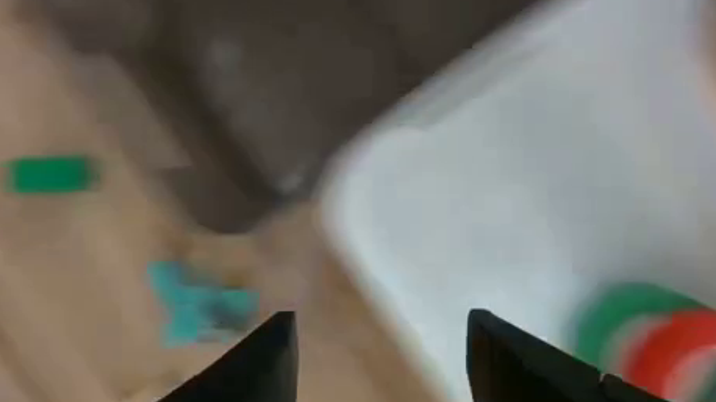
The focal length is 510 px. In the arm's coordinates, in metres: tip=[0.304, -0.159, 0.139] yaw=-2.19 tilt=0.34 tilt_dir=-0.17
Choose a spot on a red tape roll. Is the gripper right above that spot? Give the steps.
Red tape roll: pixel (705, 358)
Spot straight below the gripper: (410, 277)
Offset right in the image ≈ 0.139 m
Offset up in the image ≈ -0.037 m
Image right, in the arm's axes = (cos(yaw), sin(yaw)) = (cos(-2.19), sin(-2.19)) = (-0.580, -0.814)
Image up, in the arm's axes = (-sin(yaw), cos(yaw)) = (0.814, -0.580)
Move = offset right × image right + offset up × image up = 0.139 × (-0.580, -0.814) + (-0.037) × (0.814, -0.580) = (-0.111, -0.092) m
Target = tip + move = (0.304, -0.159) + (-0.111, -0.092) = (0.193, -0.251) m
Distance to move = √((-0.111)² + (-0.092)²) = 0.144 m
Lined up (within 0.02 m)? 0.144 ≥ 0.02, so no
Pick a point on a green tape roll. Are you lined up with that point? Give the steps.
Green tape roll: pixel (629, 316)
Spot straight below the gripper: (410, 277)
Offset right in the image ≈ 0.107 m
Offset up in the image ≈ -0.019 m
Image right, in the arm's axes = (cos(yaw), sin(yaw)) = (cos(-2.19), sin(-2.19)) = (-0.580, -0.814)
Image up, in the arm's axes = (-sin(yaw), cos(yaw)) = (0.814, -0.580)
Move = offset right × image right + offset up × image up = 0.107 × (-0.580, -0.814) + (-0.019) × (0.814, -0.580) = (-0.078, -0.076) m
Target = tip + move = (0.304, -0.159) + (-0.078, -0.076) = (0.226, -0.235) m
Distance to move = √((-0.078)² + (-0.076)²) = 0.109 m
Lined up (within 0.02 m)? 0.109 ≥ 0.02, so no
